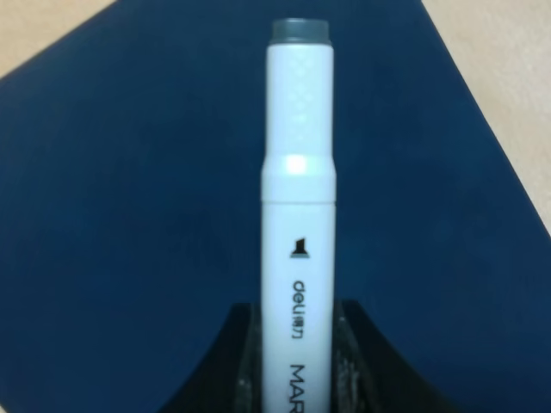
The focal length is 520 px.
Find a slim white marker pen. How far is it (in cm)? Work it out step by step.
Position in the image: (299, 176)
Edges: (262, 215), (334, 216)
Apparent span = √((334 - 262)² + (216 - 215)²) = 72 px
Real span ≈ 1.4 cm
Distance from the camera = focal length · real span / apparent span = 520 · 1.4 / 72 = 10.1 cm
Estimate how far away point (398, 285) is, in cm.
15.0
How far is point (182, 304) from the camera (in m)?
0.143
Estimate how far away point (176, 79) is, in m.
0.136
